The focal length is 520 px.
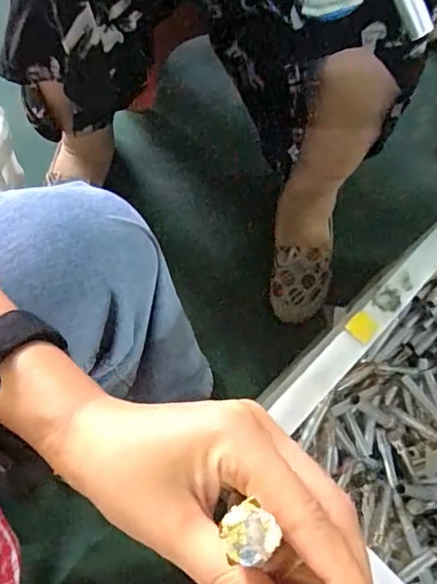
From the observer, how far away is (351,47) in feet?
1.65

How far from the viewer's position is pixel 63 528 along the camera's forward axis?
2.228 feet

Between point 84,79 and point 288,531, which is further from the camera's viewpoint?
point 84,79

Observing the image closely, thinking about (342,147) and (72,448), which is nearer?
(72,448)

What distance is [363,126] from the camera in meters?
0.60

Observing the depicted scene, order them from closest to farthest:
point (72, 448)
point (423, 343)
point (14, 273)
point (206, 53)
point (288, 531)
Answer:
point (288, 531)
point (72, 448)
point (14, 273)
point (423, 343)
point (206, 53)

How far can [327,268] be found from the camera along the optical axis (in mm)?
801

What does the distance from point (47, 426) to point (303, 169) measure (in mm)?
549

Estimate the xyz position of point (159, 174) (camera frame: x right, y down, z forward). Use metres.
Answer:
(-0.107, -0.206, 0.899)

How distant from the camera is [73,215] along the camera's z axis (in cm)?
31.6

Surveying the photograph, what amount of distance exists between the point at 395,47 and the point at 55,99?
33.2 cm

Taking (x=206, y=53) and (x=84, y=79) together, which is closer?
(x=84, y=79)

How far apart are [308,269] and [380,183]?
12.91 inches

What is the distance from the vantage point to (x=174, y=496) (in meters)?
0.19

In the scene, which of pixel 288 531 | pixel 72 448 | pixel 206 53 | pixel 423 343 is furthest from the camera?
pixel 206 53

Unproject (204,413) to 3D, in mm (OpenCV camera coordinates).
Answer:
(-6, 47, 198)

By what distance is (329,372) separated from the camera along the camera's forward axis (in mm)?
387

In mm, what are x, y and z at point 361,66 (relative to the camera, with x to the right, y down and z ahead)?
(135, -217, 516)

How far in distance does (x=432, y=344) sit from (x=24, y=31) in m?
0.62

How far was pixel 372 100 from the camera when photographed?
0.56 m

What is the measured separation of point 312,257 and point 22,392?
2.019 feet

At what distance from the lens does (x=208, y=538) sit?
0.18 metres

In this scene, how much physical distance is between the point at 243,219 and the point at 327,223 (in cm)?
13.6
